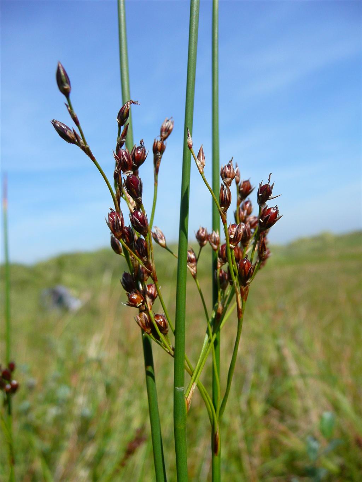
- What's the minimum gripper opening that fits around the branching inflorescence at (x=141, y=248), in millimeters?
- About 24 mm, judging by the image.
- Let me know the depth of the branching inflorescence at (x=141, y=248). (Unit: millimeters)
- Estimated at 69 mm.
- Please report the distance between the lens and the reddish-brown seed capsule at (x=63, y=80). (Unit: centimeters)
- Depth: 7 cm.
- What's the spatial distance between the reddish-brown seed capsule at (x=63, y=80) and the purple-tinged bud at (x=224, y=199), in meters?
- About 0.03 m, straight-line.
